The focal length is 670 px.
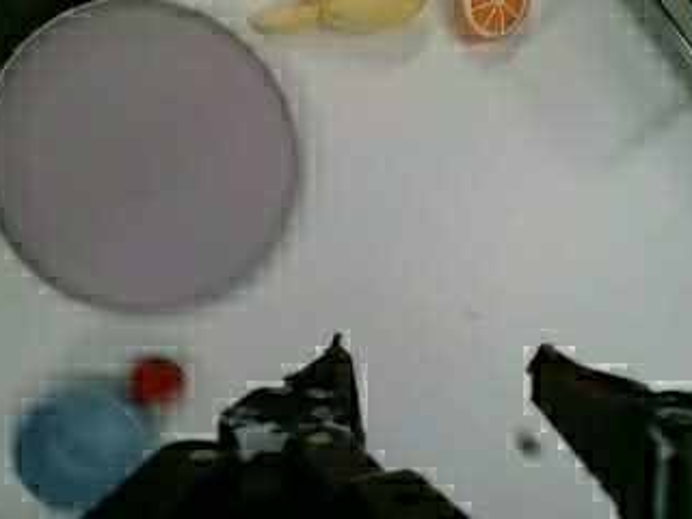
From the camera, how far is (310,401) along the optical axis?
0.418 ft

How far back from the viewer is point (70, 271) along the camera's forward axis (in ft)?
1.66

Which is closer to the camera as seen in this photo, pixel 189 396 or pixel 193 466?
pixel 193 466

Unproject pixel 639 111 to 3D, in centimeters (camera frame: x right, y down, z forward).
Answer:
(24.3, -12.3, 56.6)

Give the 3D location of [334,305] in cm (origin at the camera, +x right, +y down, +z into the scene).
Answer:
(-1.0, 3.8, 54.6)

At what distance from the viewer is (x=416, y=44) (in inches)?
21.90

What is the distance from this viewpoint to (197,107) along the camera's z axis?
1.668 feet

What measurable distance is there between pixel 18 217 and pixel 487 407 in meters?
0.40

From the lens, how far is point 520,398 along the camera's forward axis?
55.6cm

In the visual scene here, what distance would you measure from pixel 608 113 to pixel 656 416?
48.9 cm

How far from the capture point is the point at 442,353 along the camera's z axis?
0.55m

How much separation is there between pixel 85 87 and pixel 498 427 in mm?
420

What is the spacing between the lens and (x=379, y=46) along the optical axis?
0.55 m

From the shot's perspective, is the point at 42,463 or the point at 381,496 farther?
the point at 42,463

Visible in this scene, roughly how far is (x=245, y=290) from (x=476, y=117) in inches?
9.39

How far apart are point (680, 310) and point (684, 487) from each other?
494mm

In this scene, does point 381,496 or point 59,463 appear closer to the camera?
point 381,496

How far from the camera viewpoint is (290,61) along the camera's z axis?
54.5 cm

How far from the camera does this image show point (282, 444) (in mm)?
110

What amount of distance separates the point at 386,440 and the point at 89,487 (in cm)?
23.7

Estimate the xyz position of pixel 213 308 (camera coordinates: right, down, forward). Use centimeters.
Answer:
(-10.8, 3.9, 53.7)
